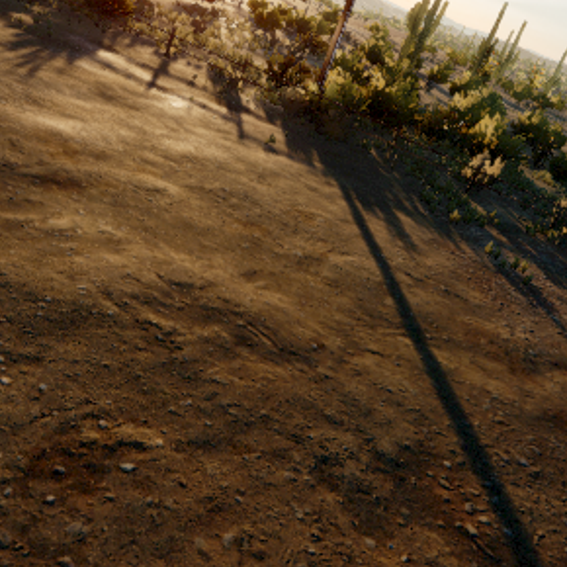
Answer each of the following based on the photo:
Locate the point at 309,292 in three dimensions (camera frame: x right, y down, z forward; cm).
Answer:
(35, 11, 831)

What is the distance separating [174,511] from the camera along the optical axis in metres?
4.40

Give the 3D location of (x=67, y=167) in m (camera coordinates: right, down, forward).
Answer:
(-3.08, -1.66, 8.86)

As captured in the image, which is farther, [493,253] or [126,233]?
[493,253]

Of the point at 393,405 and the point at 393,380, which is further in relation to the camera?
the point at 393,380

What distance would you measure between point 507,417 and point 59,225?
5.70 meters

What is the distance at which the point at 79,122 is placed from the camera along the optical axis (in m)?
10.7

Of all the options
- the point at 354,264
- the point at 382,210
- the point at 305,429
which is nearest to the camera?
the point at 305,429

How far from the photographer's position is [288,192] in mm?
11726

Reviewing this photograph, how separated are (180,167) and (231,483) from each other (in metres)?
7.10

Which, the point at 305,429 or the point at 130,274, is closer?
the point at 305,429

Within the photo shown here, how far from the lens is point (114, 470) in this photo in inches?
179

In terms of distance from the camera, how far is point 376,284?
9331 millimetres

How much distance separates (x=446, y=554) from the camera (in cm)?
501

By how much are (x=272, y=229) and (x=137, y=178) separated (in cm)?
221

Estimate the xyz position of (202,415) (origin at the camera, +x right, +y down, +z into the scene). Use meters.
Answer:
(-0.70, 1.14, 5.40)

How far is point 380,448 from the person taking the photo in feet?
19.3

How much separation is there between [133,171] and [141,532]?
6732mm

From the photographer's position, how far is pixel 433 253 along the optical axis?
465 inches

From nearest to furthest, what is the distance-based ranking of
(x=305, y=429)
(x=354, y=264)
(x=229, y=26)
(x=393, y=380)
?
(x=305, y=429) → (x=393, y=380) → (x=354, y=264) → (x=229, y=26)

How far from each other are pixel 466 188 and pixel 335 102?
4583 mm

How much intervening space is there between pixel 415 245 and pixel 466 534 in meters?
7.16

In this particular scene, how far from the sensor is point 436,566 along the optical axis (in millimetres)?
4858
